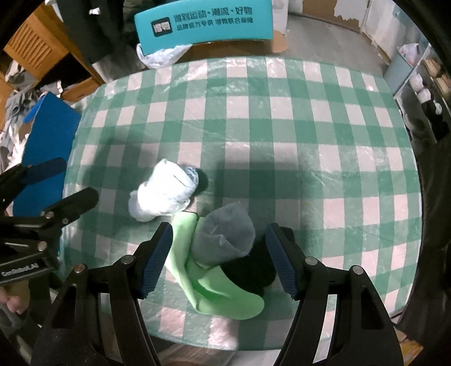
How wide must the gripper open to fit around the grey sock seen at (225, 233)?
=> 2.4 inches
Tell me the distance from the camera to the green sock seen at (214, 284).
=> 5.0 inches
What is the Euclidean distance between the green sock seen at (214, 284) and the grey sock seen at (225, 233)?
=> 1.8 inches
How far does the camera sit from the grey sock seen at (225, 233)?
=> 5.5 inches
